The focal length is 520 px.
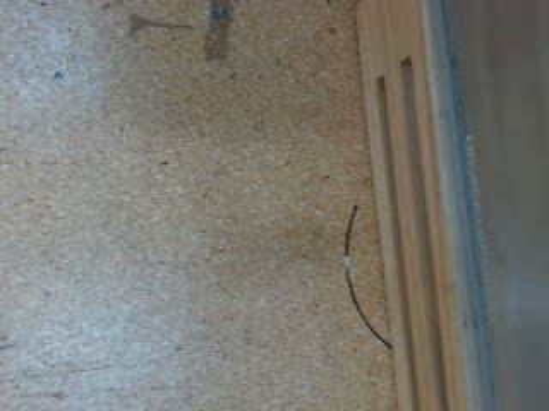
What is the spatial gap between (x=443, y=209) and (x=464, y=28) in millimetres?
71

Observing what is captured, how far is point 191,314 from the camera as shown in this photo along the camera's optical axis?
245 millimetres

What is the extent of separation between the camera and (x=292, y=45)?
0.268m

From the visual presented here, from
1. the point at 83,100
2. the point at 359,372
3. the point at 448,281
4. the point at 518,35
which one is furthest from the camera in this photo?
the point at 359,372

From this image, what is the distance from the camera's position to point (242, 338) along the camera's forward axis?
9.88 inches

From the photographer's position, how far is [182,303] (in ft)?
0.802

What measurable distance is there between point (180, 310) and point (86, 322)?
0.041 metres

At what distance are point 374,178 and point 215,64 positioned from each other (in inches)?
3.90

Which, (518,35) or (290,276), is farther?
(290,276)

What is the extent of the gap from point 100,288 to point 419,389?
0.504 ft

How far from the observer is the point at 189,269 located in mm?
246

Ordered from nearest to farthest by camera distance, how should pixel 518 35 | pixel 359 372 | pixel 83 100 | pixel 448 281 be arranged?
pixel 518 35 < pixel 448 281 < pixel 83 100 < pixel 359 372

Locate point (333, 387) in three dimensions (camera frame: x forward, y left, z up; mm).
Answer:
(261, -25, -91)

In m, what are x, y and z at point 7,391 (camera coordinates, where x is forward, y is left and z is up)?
(0.223, 0.116, -0.080)

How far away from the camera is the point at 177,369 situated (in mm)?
242

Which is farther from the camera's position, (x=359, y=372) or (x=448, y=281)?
(x=359, y=372)

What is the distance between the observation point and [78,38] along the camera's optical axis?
240 mm

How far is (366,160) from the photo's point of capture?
0.275 m

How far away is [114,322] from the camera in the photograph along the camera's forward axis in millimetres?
236

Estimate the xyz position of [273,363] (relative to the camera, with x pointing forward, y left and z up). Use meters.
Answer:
(0.254, 0.004, -0.078)

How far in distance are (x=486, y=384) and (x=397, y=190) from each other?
0.306ft

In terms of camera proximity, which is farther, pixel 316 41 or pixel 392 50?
pixel 316 41

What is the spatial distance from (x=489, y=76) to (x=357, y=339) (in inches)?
5.54
